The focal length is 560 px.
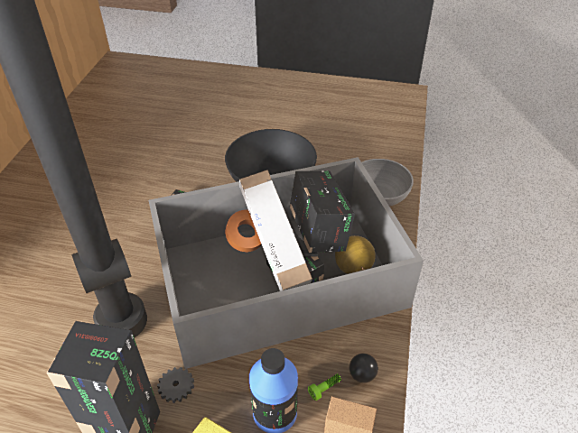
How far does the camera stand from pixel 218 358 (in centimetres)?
86.7

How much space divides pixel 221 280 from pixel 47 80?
0.512 meters

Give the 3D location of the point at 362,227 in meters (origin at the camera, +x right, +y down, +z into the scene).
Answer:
(0.138, 0.021, 1.060)

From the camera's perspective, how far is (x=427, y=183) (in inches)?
93.00

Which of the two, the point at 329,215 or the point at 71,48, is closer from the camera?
the point at 329,215

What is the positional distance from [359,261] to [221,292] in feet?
0.788

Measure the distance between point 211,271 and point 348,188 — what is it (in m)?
0.299

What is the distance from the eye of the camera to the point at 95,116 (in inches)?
52.27

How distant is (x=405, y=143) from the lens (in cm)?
125.2

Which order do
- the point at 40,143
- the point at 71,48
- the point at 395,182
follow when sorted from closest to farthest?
the point at 40,143 → the point at 395,182 → the point at 71,48

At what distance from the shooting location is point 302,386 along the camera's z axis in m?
0.838

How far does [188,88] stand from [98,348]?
90.1 centimetres

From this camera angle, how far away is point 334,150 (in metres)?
1.236

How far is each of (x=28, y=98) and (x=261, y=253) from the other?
548mm

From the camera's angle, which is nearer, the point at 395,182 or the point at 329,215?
the point at 329,215

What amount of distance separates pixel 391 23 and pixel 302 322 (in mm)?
1532

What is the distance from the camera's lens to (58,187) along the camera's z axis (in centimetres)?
64.6

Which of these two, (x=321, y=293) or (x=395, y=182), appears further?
(x=395, y=182)

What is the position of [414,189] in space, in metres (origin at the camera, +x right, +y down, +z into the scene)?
(0.254, -0.054, 1.144)

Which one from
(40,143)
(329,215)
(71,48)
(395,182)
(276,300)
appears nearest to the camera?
(40,143)

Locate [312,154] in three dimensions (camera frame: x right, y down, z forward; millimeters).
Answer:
(47, -125, 1139)

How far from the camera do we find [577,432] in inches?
63.24

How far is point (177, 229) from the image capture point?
1003 mm
